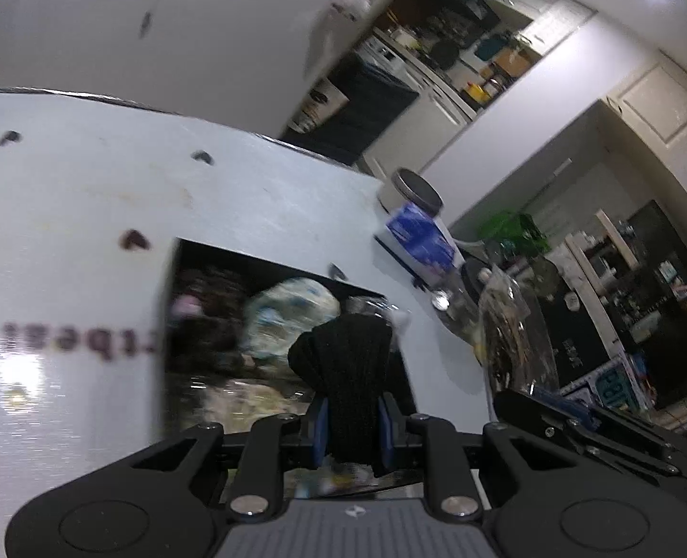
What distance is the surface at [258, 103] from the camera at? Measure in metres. 1.051 m.
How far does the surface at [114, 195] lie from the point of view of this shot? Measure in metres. 0.296 m.
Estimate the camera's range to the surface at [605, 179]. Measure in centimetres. 159.8 cm.
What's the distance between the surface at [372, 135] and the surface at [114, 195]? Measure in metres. 1.251 m.
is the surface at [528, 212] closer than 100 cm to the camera No.
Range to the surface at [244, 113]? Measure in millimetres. 1062 mm.
